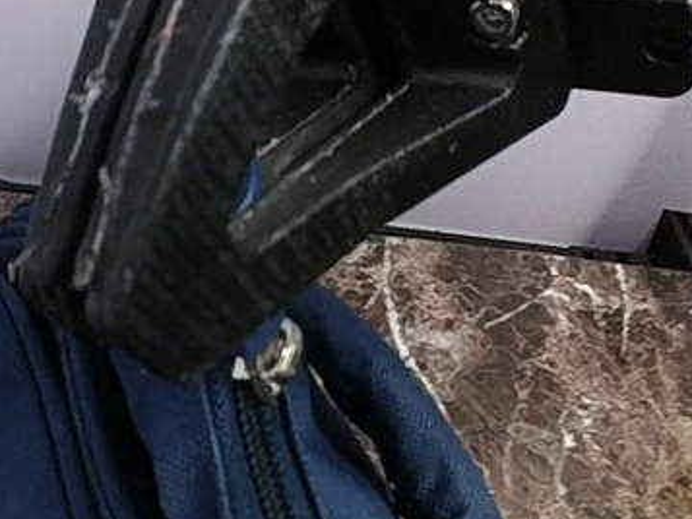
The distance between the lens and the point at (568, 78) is 9.9 cm.
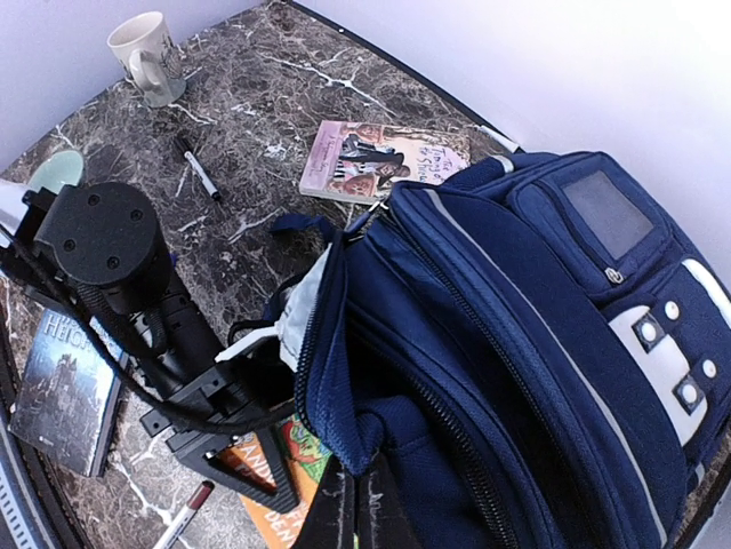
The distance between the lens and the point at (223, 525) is 31.1 cm.
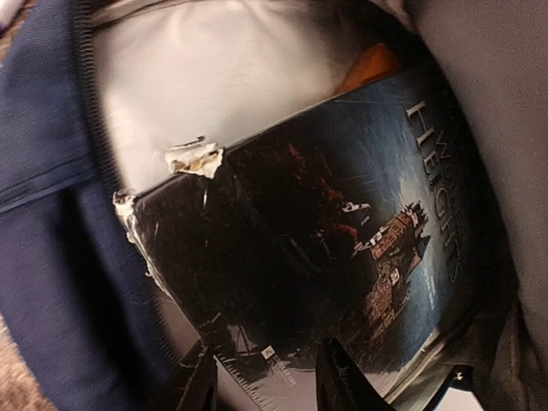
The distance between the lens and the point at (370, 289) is 11.7 cm.
